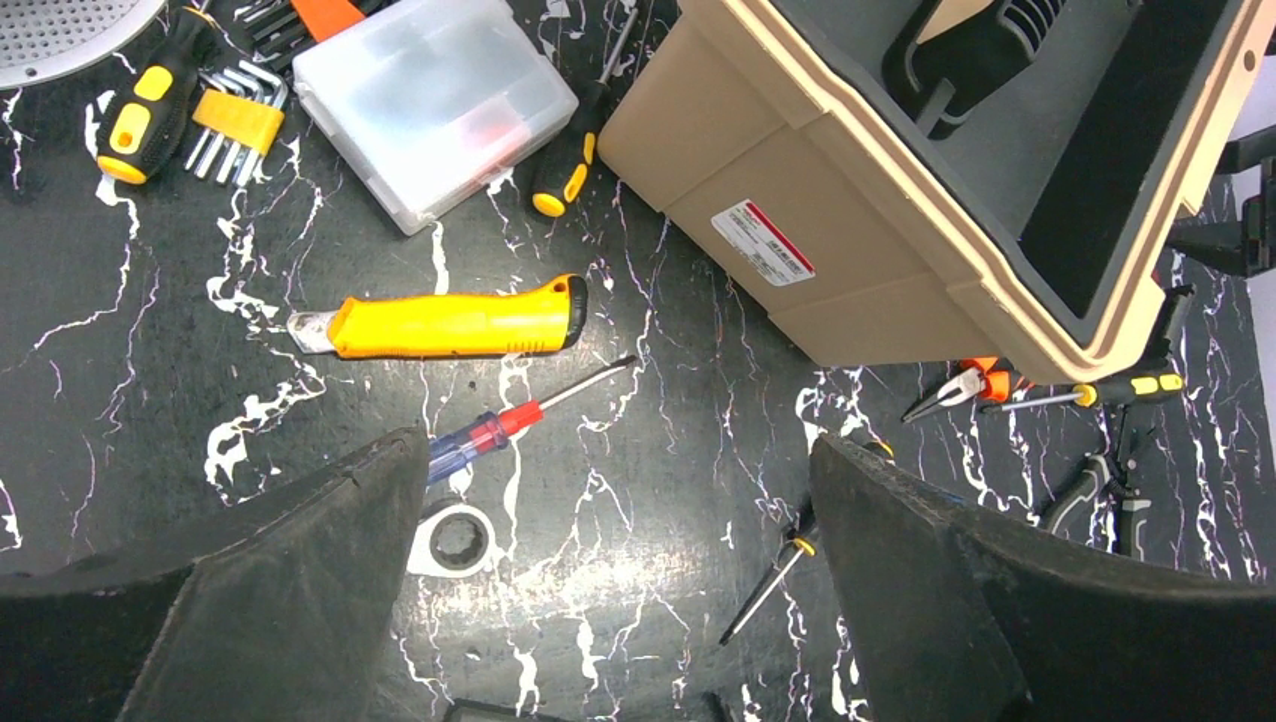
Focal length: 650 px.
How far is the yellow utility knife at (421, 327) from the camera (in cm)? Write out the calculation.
True size ≈ 14.0 cm
Edge pixels: (296, 342), (586, 309)
Size in the image = √((586 - 296)² + (342 - 309)²) = 292 px
Depth = focal length · true size / size in the image = 650 · 14.0 / 292 = 31.2 cm
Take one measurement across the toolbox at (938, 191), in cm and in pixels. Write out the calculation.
True size ≈ 27.0 cm
Edge pixels: (637, 191), (1204, 191)
Size in the image = 1204 - 637 = 567 px
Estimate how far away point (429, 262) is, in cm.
33.4
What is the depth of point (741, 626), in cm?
37.8
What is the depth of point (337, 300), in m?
0.316
